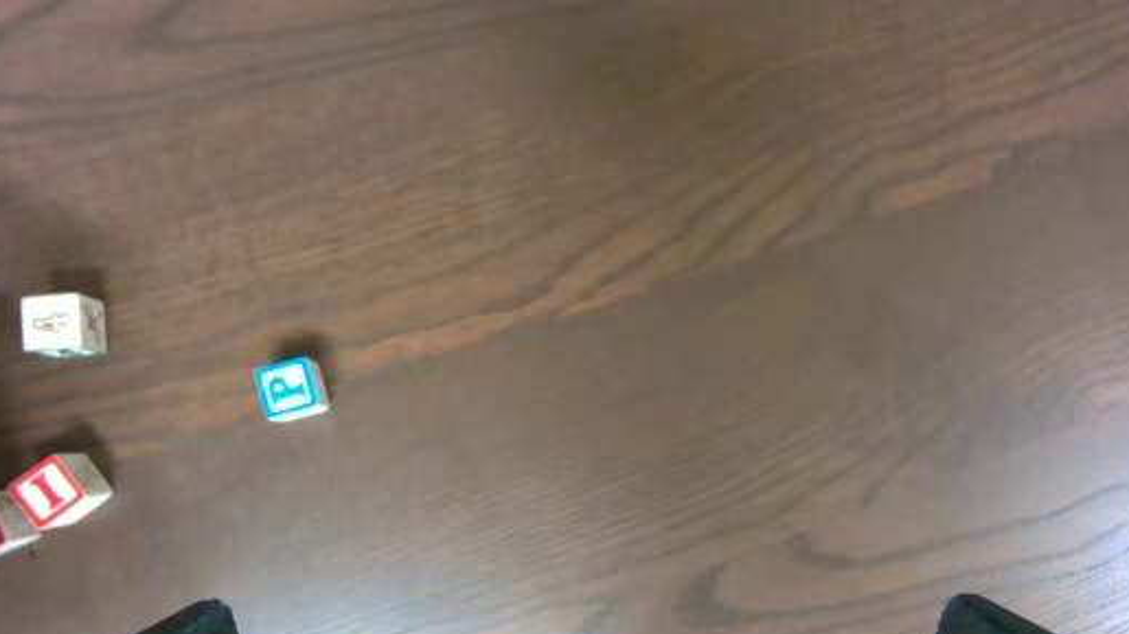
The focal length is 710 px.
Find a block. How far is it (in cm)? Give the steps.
Position in the image: (64, 317)
Opposite edges: (61, 295), (65, 356)
Apparent size = √((65 − 61)² + (356 − 295)²) = 61 px
True size ≈ 3.4 cm
Distance from the camera = focal length × true size / apparent size = 710 × 3.4 / 61 = 39.6 cm
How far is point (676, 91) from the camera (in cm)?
47.6
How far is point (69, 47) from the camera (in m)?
0.433
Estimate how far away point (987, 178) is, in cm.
49.7
